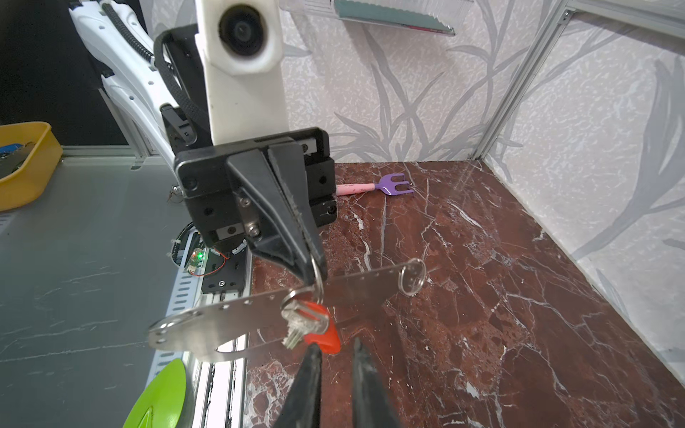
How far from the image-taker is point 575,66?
56.1 centimetres

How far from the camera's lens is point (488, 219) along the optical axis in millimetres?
614

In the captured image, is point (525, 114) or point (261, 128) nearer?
point (261, 128)

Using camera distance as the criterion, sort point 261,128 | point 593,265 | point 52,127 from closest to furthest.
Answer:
point 261,128, point 593,265, point 52,127

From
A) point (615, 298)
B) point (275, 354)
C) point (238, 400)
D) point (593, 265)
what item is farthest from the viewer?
point (593, 265)

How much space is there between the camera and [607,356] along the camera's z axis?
422 mm

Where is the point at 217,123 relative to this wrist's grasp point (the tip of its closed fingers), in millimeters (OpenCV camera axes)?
(-70, -103, 53)

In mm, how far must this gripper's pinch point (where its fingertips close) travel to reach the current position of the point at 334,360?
325

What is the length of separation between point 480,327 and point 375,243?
0.773ft

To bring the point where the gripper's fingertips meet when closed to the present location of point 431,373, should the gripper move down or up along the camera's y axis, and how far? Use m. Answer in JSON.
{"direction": "down", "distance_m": 0.182}

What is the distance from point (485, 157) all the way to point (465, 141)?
3.37 inches

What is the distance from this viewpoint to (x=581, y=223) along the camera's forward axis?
1.860 feet

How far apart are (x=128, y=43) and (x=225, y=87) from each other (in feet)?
0.893

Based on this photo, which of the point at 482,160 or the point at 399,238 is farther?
the point at 482,160

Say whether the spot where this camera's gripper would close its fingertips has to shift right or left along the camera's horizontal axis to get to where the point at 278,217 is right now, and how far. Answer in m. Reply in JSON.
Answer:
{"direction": "left", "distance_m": 0.026}

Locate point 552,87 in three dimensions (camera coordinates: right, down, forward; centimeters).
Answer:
(55.4, -30.5, 61.1)

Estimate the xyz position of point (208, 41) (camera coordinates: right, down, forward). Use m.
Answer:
(-0.056, -0.073, 0.108)

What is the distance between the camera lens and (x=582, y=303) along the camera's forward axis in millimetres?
483

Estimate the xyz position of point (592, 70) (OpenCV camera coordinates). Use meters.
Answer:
(0.570, -0.300, 0.533)

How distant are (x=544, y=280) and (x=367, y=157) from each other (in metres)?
0.535

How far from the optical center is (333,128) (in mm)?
705

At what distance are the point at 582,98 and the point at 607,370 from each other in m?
0.526

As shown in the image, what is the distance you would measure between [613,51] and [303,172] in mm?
755

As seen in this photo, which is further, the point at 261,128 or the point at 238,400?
the point at 238,400

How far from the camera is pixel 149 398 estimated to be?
0.313 m

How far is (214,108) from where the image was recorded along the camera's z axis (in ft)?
0.457

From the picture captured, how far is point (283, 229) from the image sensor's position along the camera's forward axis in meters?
0.115
